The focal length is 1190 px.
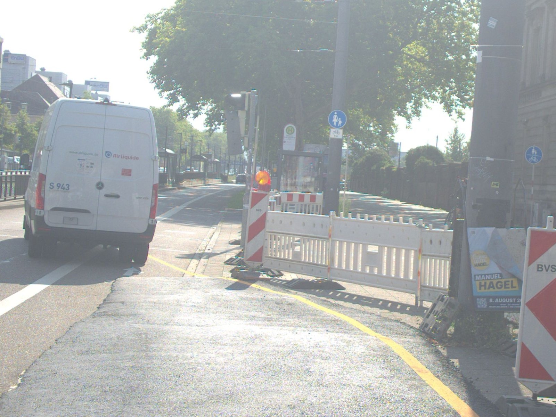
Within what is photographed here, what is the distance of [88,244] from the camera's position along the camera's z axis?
64.8 feet

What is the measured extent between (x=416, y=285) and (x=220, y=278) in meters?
3.95

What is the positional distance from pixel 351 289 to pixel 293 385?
842 cm

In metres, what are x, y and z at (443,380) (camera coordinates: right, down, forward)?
(1.28, 1.32, 9.16)

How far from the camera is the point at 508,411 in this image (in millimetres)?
8291

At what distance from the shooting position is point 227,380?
898cm

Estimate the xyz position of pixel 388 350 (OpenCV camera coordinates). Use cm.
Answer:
(97, 124, 1047)

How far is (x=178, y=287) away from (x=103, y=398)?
8043 millimetres

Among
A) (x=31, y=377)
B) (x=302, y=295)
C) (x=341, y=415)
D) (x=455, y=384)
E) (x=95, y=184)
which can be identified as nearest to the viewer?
(x=341, y=415)

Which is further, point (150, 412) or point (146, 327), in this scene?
point (146, 327)

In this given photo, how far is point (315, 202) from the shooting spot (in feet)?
131

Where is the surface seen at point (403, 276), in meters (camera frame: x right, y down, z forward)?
(1.69, 0.90, 15.92)

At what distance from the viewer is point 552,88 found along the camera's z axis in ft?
142

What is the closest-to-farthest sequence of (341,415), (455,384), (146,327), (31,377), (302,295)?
(341,415)
(455,384)
(31,377)
(146,327)
(302,295)

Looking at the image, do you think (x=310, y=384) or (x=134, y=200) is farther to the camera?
(x=134, y=200)

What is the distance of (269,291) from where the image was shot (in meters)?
16.2

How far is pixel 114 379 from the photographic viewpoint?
9068 millimetres

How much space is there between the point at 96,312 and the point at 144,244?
16.5 feet

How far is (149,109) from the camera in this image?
1894 cm

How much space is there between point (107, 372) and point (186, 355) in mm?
737

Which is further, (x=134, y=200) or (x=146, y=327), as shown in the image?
(x=134, y=200)

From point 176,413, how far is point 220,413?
1.01 feet

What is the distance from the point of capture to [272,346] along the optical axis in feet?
35.0
